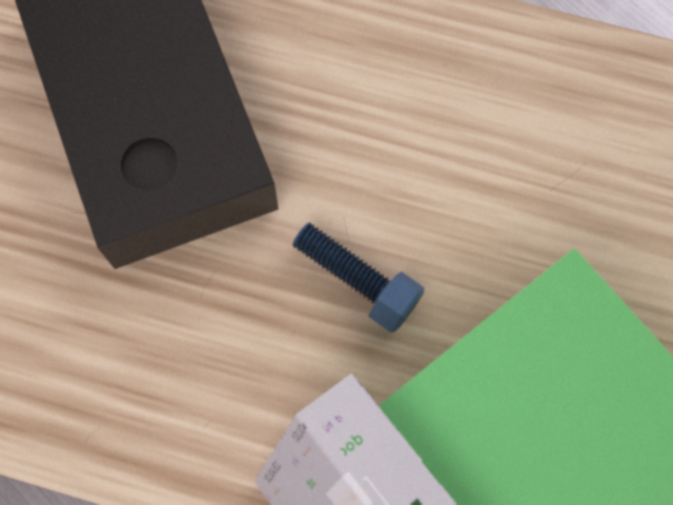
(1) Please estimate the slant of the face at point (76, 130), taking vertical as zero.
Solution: 90°.
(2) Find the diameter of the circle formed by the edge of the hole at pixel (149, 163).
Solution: 0.8 inches.
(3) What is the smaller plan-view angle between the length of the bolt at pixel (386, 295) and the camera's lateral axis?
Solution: 36°.
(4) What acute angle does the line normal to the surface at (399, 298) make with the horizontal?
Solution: 90°.
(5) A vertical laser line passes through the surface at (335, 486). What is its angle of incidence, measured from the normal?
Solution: 74°.
